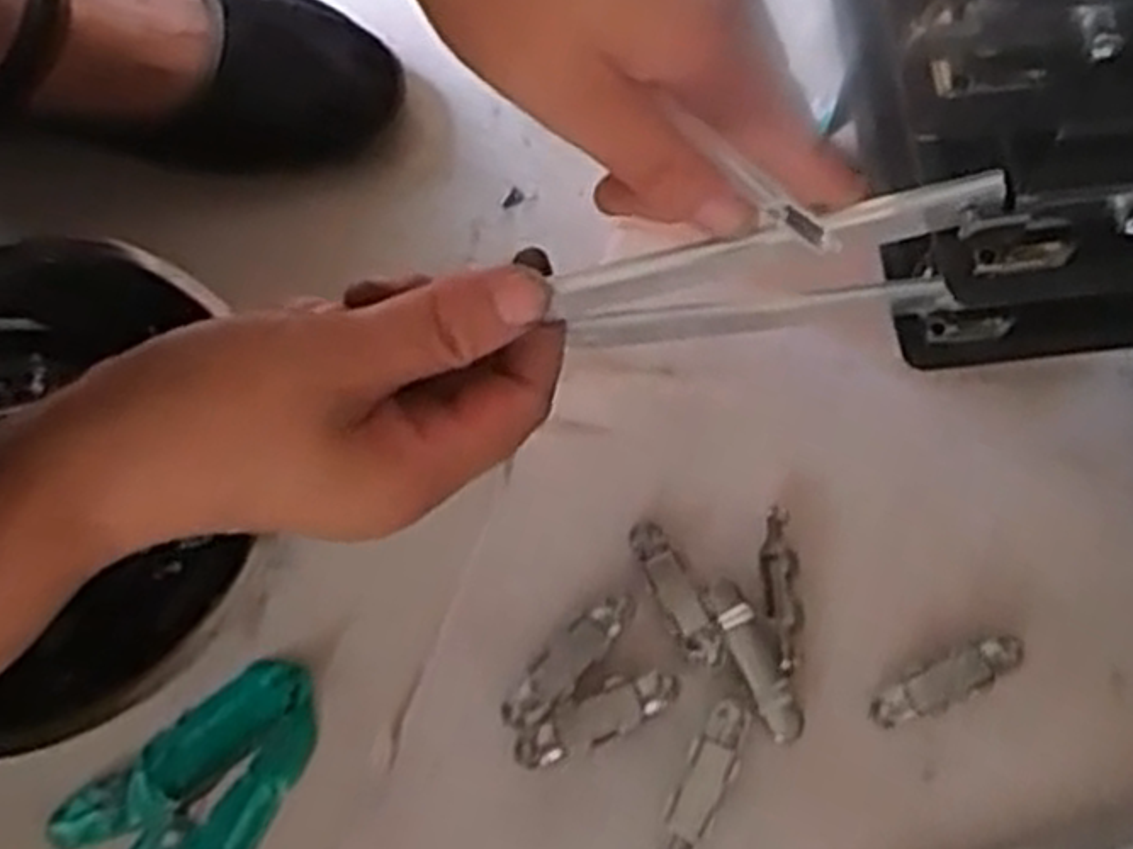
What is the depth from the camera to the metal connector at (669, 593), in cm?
47.5
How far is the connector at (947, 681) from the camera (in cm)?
46.2
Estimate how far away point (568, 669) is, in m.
0.458
